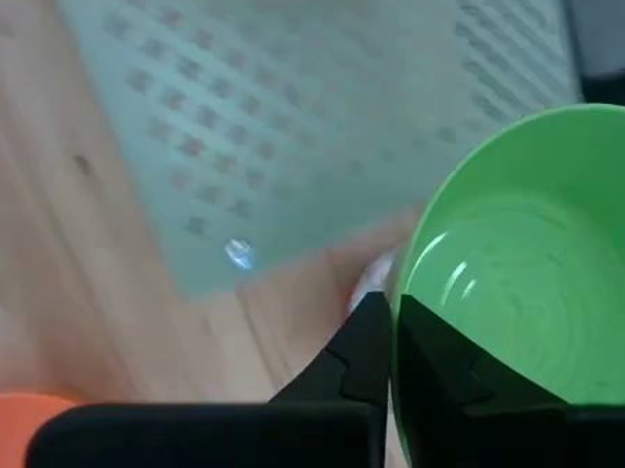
Would you say the spot at x=107, y=352 lies more than 60 centimeters from where the camera is? True or false? False.
From the camera's point of view, is the spot at x=453, y=245 or the spot at x=53, y=92 farther away? The spot at x=53, y=92 is the farther one.
Range to the spot at x=374, y=416? [centimeters] 3.6 centimeters from the camera.
the depth at the spot at x=528, y=341? [centimeters] Roughly 13.4 centimeters from the viewpoint.
i need the depth for the spot at x=507, y=299
[centimeters] Around 13.4 centimeters.
How far away does the spot at x=435, y=302 sit from the point where this was shot? [centimeters] It's roughly 13.0 centimeters from the lens.
